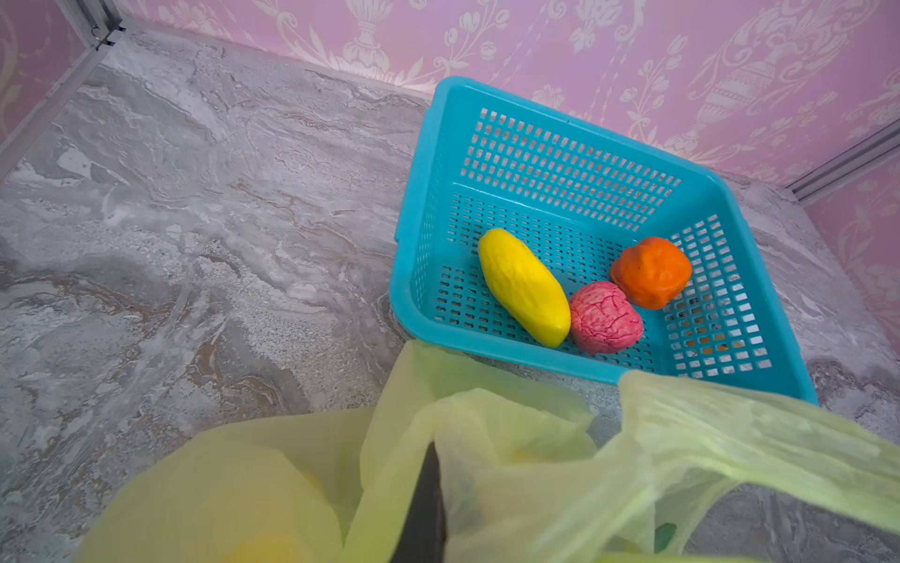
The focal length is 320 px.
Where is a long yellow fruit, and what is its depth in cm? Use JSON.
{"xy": [523, 284], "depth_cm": 29.8}
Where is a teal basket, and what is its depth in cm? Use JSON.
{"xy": [513, 167], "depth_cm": 38.0}
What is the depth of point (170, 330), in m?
0.251
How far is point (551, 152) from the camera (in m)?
0.365
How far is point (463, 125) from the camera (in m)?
0.349
